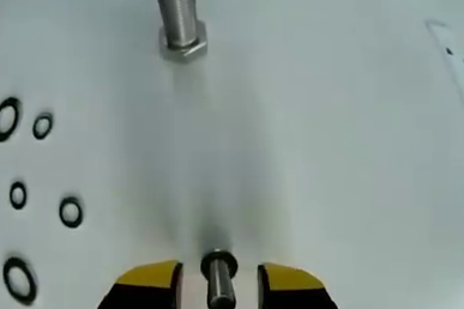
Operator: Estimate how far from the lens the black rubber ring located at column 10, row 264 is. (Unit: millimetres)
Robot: 125 mm
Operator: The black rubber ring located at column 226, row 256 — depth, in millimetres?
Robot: 128 mm
